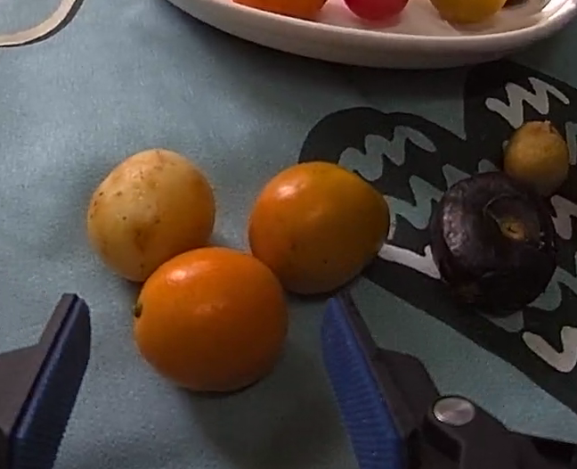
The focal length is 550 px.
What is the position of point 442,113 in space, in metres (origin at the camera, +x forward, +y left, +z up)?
(0.209, -0.062, 0.046)

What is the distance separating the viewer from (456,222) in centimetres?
16.0

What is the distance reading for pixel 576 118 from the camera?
0.699 ft

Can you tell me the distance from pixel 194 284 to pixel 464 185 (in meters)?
0.092

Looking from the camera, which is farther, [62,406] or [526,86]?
[526,86]

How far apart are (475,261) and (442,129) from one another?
71 millimetres

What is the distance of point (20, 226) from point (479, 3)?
0.206 meters

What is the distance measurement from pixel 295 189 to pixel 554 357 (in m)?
0.100

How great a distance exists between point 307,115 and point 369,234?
6.8 cm

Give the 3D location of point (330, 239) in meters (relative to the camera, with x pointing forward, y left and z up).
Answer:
(0.146, -0.011, -0.001)

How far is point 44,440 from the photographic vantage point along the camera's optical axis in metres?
0.080

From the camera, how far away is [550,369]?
156 millimetres

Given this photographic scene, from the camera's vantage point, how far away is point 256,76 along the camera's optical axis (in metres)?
0.212

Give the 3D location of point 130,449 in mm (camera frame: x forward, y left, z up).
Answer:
(135, 40, -59)

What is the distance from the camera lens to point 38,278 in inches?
6.19

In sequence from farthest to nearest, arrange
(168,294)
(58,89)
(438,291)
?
(58,89), (438,291), (168,294)

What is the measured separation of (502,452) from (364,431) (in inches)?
1.08

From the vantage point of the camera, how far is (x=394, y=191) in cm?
19.0

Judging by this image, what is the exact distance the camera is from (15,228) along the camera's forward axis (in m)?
0.165

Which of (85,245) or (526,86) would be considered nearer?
(85,245)

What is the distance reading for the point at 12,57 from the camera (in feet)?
0.695

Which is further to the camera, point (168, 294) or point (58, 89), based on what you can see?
point (58, 89)

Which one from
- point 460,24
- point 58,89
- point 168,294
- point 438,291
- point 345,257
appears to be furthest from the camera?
point 460,24
